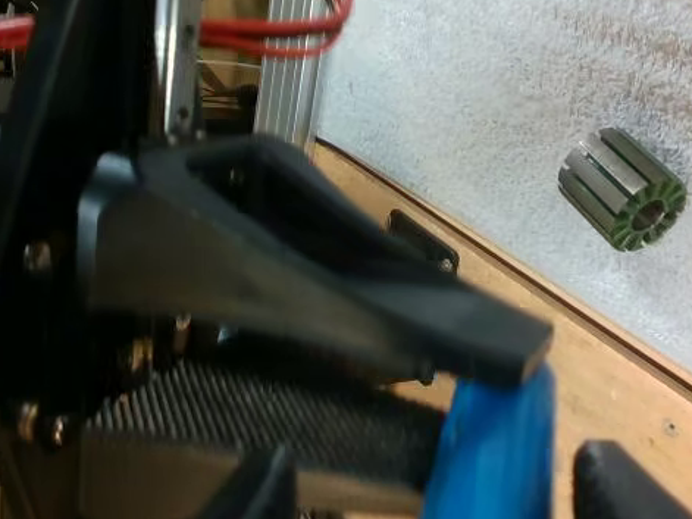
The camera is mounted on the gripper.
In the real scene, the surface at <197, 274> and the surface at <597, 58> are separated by thirteen inches, point to point.
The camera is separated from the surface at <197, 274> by six inches.
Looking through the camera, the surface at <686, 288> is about fifteen inches away.
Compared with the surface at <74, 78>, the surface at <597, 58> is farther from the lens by eleven inches.
